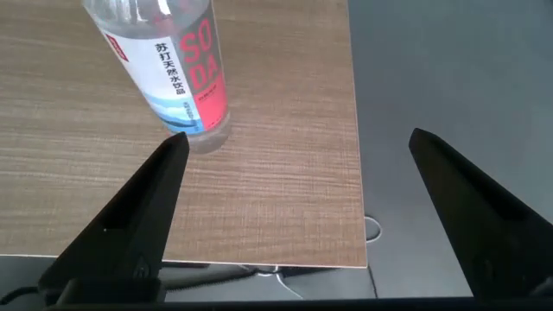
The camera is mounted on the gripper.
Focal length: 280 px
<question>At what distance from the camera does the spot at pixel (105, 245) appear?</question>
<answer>7.3cm</answer>
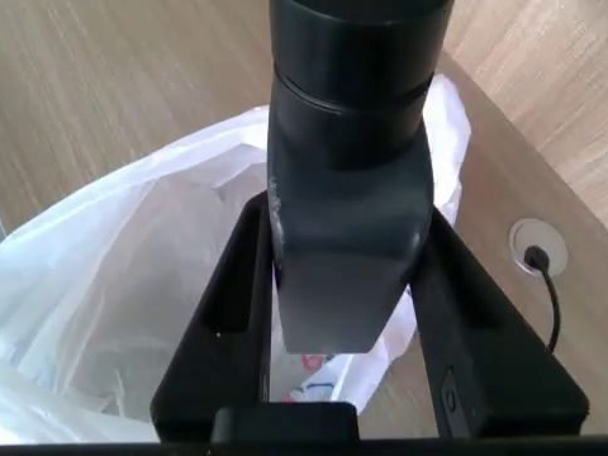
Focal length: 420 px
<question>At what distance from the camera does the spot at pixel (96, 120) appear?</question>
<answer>33.2cm</answer>
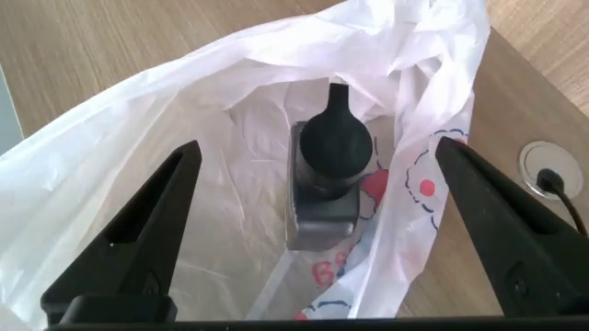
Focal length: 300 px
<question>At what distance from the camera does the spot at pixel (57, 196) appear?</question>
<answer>19.3cm</answer>
